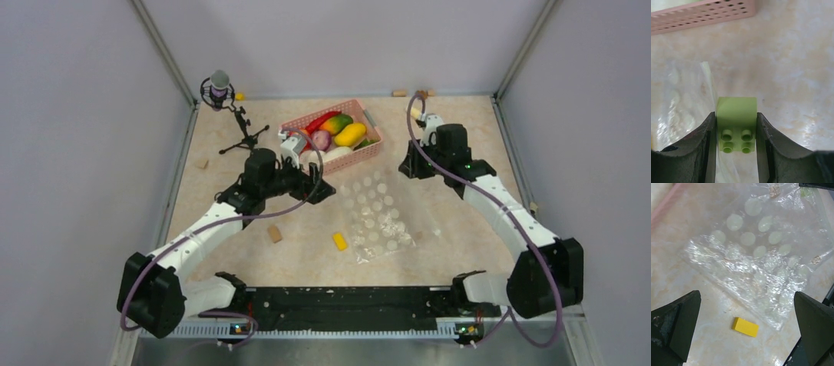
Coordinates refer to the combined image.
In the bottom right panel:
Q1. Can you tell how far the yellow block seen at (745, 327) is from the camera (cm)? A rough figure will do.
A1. 32

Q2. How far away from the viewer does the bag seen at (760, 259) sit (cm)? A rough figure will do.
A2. 39

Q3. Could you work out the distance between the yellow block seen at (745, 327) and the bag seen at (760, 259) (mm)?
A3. 156

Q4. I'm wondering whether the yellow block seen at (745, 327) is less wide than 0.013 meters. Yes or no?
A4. no

